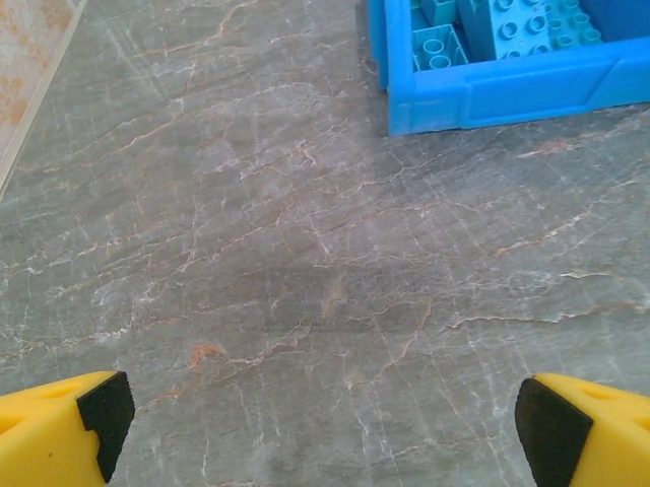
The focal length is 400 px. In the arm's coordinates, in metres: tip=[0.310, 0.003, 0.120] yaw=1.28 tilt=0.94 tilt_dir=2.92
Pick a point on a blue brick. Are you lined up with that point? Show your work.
Blue brick: at (448, 15)
Spot straight below the gripper: (350, 423)
Offset right in the image ≈ 0.080 m
Offset up in the image ≈ 0.258 m
Image right, in the arm's axes = (cos(yaw), sin(yaw)) = (cos(1.28), sin(1.28)) = (0.287, 0.958)
Image up, in the arm's axes = (-sin(yaw), cos(yaw)) = (-0.958, 0.287)
Move = offset right × image right + offset up × image up = 0.080 × (0.287, 0.958) + 0.258 × (-0.958, 0.287) = (-0.224, 0.151) m
Target = tip + move = (0.310, 0.003) + (-0.224, 0.151) = (0.086, 0.154) m
Distance to move = √((-0.224)² + 0.151²) = 0.270 m
Lined up (within 0.02 m)? 0.270 ≥ 0.02, so no
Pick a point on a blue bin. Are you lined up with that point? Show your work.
Blue bin: at (561, 81)
Spot straight below the gripper: (350, 423)
Offset right in the image ≈ 0.116 m
Offset up in the image ≈ 0.153 m
Image right, in the arm's axes = (cos(yaw), sin(yaw)) = (cos(1.28), sin(1.28)) = (0.287, 0.958)
Image up, in the arm's axes = (-sin(yaw), cos(yaw)) = (-0.958, 0.287)
Move = offset right × image right + offset up × image up = 0.116 × (0.287, 0.958) + 0.153 × (-0.958, 0.287) = (-0.113, 0.155) m
Target = tip + move = (0.310, 0.003) + (-0.113, 0.155) = (0.197, 0.158) m
Distance to move = √((-0.113)² + 0.155²) = 0.192 m
Lined up (within 0.02 m)? 0.192 ≥ 0.02, so no
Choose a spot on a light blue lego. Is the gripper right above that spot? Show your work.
Light blue lego: at (437, 46)
Spot straight below the gripper: (350, 423)
Offset right in the image ≈ 0.067 m
Offset up in the image ≈ 0.225 m
Image right, in the arm's axes = (cos(yaw), sin(yaw)) = (cos(1.28), sin(1.28)) = (0.287, 0.958)
Image up, in the arm's axes = (-sin(yaw), cos(yaw)) = (-0.958, 0.287)
Move = offset right × image right + offset up × image up = 0.067 × (0.287, 0.958) + 0.225 × (-0.958, 0.287) = (-0.196, 0.129) m
Target = tip + move = (0.310, 0.003) + (-0.196, 0.129) = (0.114, 0.132) m
Distance to move = √((-0.196)² + 0.129²) = 0.235 m
Lined up (within 0.02 m)? 0.235 ≥ 0.02, so no
